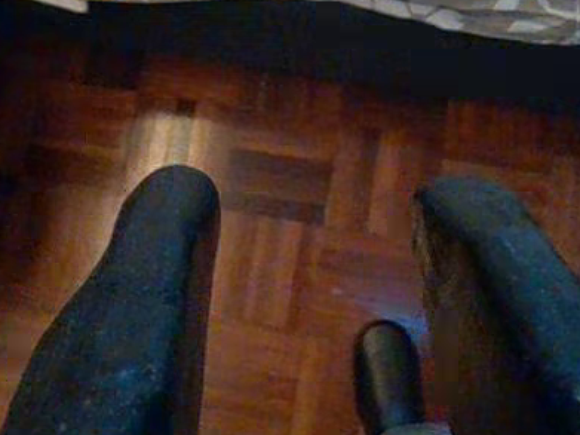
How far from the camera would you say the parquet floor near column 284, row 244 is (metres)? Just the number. 0.679
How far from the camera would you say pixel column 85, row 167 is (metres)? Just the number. 0.688
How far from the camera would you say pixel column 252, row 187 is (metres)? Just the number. 0.683
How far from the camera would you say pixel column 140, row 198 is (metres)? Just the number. 0.088
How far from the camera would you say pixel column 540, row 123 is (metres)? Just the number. 0.675
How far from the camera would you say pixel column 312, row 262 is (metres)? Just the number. 0.677
